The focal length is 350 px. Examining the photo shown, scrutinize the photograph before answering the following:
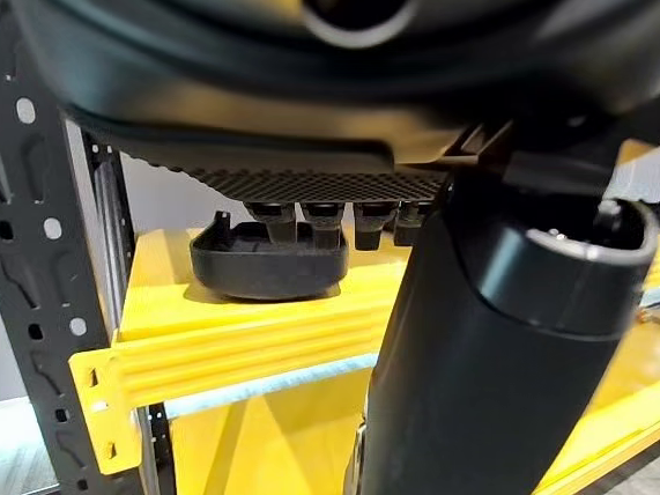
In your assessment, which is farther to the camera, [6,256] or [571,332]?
[6,256]

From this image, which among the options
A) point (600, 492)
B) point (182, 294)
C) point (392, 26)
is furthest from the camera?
point (600, 492)

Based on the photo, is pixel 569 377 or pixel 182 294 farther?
pixel 182 294

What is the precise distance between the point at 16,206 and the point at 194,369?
0.147 meters

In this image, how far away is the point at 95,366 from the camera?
24.2cm

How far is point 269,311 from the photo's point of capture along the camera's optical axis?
0.278 m

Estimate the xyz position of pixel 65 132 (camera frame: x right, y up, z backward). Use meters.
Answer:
(-0.157, 0.067, -0.223)

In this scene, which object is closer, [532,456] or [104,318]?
[532,456]

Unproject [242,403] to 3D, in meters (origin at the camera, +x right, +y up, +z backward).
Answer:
(-0.180, -0.320, -0.711)

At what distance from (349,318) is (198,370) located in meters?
0.122

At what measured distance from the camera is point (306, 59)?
0.160 feet

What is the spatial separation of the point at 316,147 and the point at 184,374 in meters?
0.247

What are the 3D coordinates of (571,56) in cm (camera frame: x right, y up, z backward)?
(3.2, 2.5, -4.6)

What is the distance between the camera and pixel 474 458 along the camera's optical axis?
0.222 feet

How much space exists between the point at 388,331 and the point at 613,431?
789 mm

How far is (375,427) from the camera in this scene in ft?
0.279

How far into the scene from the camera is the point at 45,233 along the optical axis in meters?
0.226

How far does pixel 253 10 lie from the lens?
4.4 centimetres

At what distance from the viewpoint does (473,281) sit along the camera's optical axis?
2.36 inches

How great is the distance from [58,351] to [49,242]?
7.3 cm

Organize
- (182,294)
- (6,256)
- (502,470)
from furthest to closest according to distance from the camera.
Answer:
(182,294)
(6,256)
(502,470)

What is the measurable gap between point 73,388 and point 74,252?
9.4cm

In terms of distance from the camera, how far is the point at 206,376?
0.858 feet
